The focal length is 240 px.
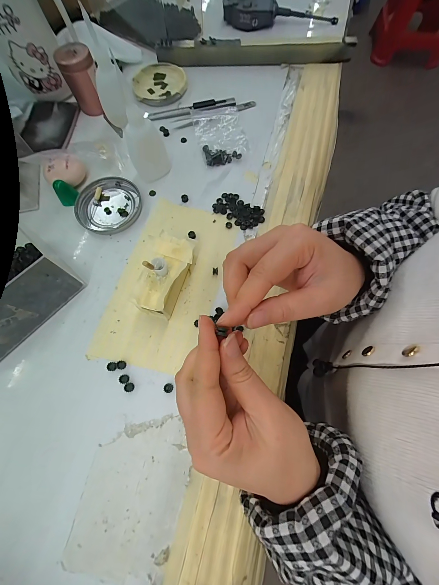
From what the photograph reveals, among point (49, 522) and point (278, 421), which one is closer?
point (278, 421)

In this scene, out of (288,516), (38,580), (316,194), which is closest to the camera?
(288,516)

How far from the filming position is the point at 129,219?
302 mm

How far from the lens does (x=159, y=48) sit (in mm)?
369

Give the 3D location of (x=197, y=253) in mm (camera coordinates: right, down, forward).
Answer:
(-26, -45, 284)

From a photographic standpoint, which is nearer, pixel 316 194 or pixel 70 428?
pixel 70 428

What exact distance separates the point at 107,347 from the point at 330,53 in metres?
0.52

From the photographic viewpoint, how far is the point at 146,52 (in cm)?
40.4

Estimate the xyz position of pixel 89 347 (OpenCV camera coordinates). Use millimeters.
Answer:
(-135, 57, 253)

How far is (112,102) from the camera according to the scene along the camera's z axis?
32.5 cm

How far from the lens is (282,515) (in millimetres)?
146

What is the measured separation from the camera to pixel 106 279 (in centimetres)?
27.8

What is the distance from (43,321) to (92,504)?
17.8 centimetres

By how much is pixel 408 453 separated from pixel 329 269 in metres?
0.12

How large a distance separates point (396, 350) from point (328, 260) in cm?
8.3

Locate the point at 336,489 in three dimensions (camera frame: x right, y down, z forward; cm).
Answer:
(7.0, 11.7, 14.5)

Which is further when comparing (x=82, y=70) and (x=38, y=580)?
(x=82, y=70)

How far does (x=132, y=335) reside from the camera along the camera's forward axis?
0.26 m

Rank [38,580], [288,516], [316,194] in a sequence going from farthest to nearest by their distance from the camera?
1. [316,194]
2. [38,580]
3. [288,516]

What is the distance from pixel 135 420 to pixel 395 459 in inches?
8.13

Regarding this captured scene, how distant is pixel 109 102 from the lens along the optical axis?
1.071 feet

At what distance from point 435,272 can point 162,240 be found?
0.768 feet

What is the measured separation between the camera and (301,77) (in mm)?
370
